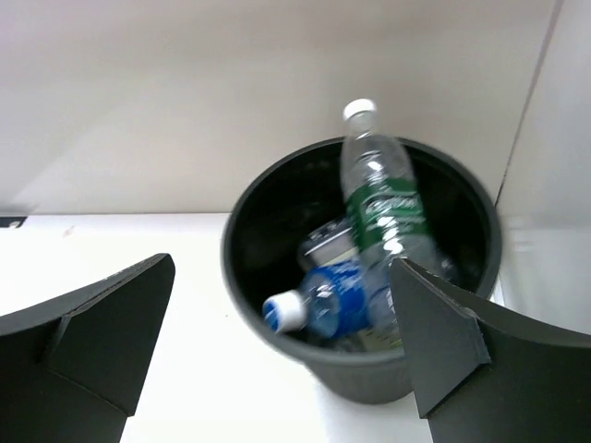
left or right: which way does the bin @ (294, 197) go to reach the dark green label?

Right.

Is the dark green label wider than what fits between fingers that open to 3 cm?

Yep.

